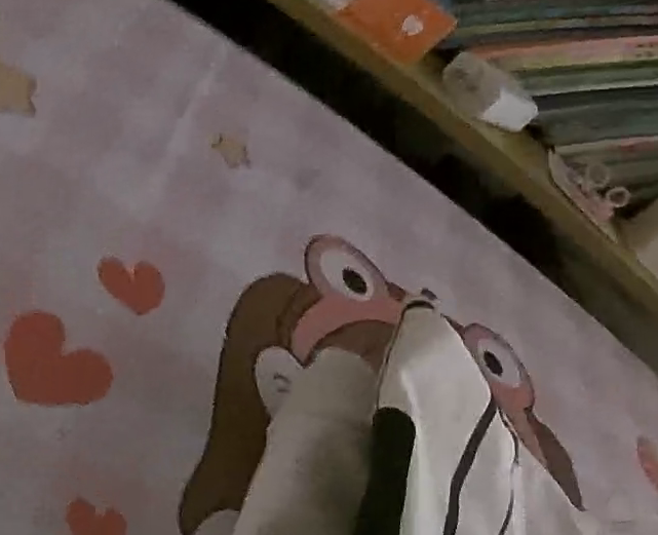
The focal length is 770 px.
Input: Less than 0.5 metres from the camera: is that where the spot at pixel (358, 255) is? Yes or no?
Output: Yes.
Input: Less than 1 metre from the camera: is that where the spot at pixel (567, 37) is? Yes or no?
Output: Yes.
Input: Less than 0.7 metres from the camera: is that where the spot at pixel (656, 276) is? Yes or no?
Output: Yes.
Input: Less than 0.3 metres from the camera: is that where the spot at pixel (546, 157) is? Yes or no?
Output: No.
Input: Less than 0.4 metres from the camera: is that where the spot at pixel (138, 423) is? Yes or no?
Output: Yes.
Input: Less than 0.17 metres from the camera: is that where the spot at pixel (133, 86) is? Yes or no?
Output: No.
